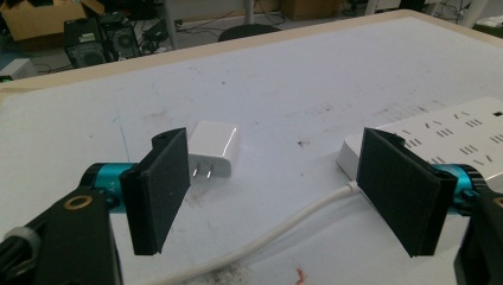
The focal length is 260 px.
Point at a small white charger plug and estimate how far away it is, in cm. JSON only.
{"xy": [214, 140], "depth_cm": 24.3}
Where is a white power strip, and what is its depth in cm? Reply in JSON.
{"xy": [454, 134], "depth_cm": 25.2}
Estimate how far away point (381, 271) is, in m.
0.186
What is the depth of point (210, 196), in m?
0.230
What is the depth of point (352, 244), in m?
0.201
